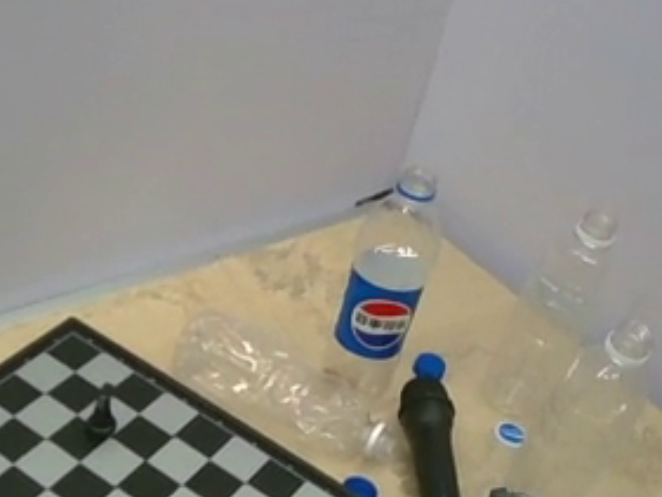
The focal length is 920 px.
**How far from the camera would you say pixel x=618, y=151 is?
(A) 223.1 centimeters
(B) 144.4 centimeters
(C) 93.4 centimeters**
C

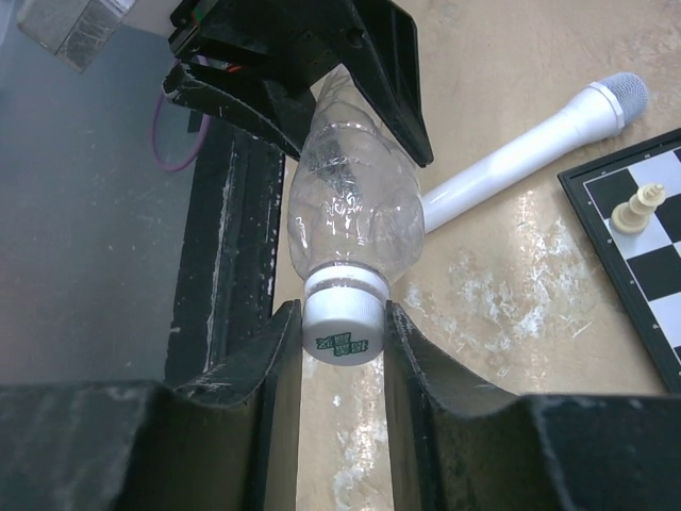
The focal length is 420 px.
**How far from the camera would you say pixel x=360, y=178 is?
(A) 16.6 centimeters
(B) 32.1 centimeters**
A

